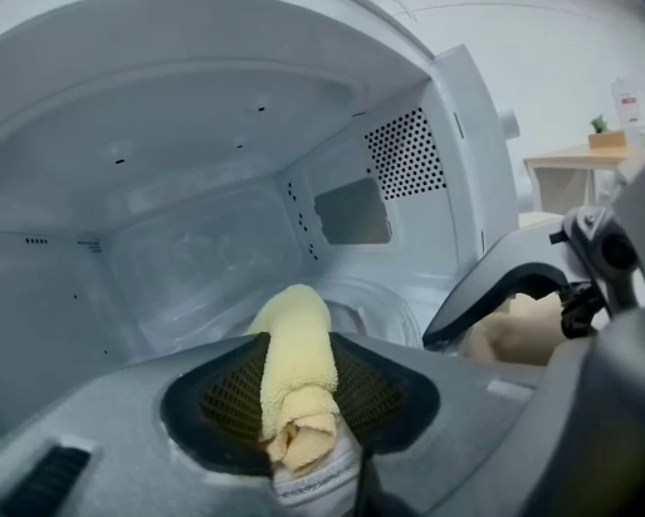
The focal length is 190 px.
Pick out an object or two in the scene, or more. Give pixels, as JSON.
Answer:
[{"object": "yellow cloth", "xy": [297, 351]}]

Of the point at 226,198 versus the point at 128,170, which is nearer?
the point at 128,170

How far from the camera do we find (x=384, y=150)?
151 millimetres

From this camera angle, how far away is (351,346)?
83 mm

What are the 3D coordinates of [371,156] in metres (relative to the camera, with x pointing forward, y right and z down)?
(0.163, 0.048, -0.095)

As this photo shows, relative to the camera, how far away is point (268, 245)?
311 mm

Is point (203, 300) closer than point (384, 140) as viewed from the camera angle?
No

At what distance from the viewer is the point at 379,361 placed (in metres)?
0.071

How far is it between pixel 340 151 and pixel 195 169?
0.160m

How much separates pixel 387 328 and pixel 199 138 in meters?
0.224

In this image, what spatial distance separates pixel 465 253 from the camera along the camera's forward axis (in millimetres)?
141

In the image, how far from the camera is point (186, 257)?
0.233m

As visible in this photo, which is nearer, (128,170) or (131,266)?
(128,170)

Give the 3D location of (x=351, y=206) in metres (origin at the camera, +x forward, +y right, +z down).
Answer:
(0.211, 0.034, -0.058)

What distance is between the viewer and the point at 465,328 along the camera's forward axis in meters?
0.110

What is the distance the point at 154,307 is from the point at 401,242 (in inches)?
12.81

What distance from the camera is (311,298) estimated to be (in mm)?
110

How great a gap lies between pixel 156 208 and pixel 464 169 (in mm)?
325
